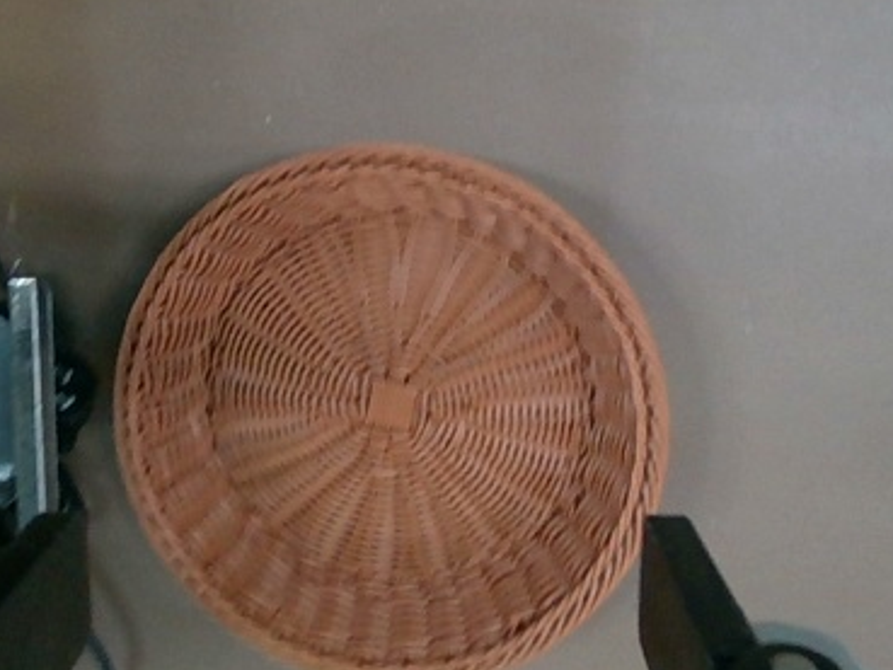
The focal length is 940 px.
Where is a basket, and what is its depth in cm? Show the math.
Location: (395, 393)
Edge pixels: (117, 416), (666, 416)
Apparent size = 666 - 117 = 549 px
Actual size: about 28.9 cm
Distance = focal length * actual size / apparent size = 940 * 28.9 / 549 = 49.5 cm
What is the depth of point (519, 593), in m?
0.513
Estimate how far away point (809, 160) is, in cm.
50.2
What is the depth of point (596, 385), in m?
0.510
